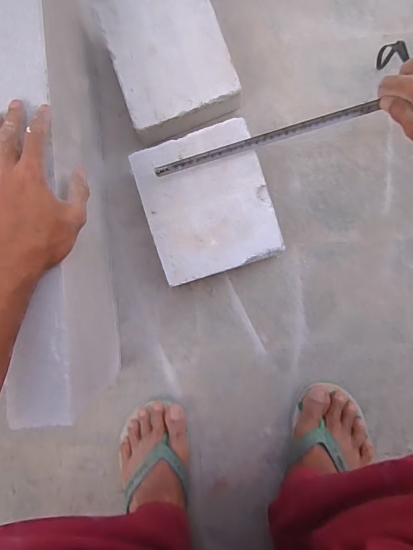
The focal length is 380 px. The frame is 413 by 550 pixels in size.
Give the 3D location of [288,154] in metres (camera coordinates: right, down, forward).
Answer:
(0.121, -0.180, 0.559)

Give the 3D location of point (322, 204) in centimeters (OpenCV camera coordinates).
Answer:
(16.9, -10.5, 56.3)

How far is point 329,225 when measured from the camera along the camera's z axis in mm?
567

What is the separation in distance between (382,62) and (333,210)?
0.221 meters

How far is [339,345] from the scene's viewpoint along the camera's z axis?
569 millimetres

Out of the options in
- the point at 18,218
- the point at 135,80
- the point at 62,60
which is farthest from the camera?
the point at 135,80

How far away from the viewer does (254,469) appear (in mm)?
582

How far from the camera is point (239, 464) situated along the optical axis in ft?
1.909

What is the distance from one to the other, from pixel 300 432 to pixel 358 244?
0.925 ft

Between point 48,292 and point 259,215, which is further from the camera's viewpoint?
point 259,215

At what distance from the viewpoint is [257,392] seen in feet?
1.907

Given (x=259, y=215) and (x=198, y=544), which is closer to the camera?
(x=259, y=215)

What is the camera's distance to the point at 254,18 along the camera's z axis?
557 millimetres

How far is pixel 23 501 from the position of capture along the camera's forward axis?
582 mm

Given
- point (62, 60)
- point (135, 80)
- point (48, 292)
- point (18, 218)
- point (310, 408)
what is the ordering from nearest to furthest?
1. point (18, 218)
2. point (48, 292)
3. point (62, 60)
4. point (135, 80)
5. point (310, 408)

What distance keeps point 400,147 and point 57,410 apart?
57.6 cm

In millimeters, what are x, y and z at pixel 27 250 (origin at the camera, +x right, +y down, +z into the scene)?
(-171, -24, 347)

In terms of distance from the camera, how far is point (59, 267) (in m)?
0.394

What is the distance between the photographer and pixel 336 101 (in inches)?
22.47

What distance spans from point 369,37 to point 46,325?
23.64 inches

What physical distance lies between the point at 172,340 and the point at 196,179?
24.7 centimetres

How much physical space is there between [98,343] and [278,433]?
298mm

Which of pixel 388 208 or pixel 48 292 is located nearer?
pixel 48 292
